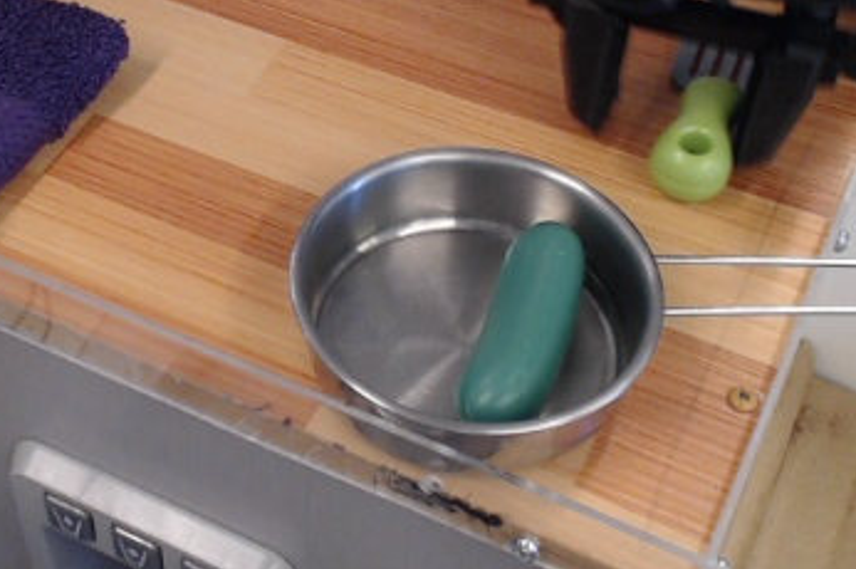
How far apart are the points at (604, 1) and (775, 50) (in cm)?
5.0
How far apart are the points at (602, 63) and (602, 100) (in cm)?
2.0
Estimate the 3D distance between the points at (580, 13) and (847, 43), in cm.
7.6
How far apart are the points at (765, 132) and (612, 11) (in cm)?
5.9
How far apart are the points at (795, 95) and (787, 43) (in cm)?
1.5
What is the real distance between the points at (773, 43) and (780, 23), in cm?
0.6
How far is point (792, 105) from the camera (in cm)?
43.7
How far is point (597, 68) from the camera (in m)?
0.46
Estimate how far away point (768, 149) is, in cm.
45.3
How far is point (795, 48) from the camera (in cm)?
42.6
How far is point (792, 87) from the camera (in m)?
0.43
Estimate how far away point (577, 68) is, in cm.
46.2
